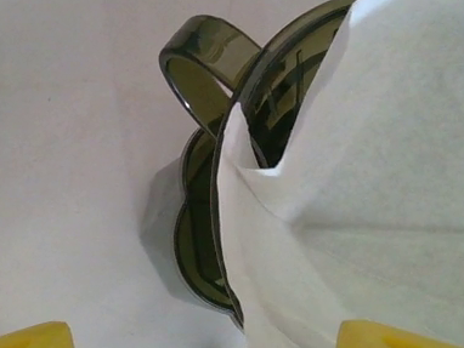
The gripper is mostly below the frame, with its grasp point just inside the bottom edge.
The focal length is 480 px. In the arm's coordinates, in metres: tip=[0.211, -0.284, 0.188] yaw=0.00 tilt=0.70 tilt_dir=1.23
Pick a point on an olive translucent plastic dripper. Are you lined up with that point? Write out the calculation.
Olive translucent plastic dripper: at (203, 241)
Going straight down, the gripper lands at: (121, 296)
Error right in the picture ≈ 0.019 m
Error up in the picture ≈ 0.024 m
Picture right, in the arm's axes = (cos(yaw), sin(yaw)) = (cos(0.00), sin(0.00)) = (1.000, 0.000)
Picture up, in the arm's axes = (-sin(yaw), cos(yaw)) = (0.000, 1.000)
Move = error right · picture right + error up · picture up = 0.019 · (1.000, 0.000) + 0.024 · (0.000, 1.000) = (0.019, 0.024) m
New position = tip + move = (0.211, -0.284) + (0.019, 0.024) = (0.230, -0.260) m
Length of the move = √(0.019² + 0.024²) = 0.031 m
Lined up (within 0.02 m)? 0.031 ≥ 0.02, so no
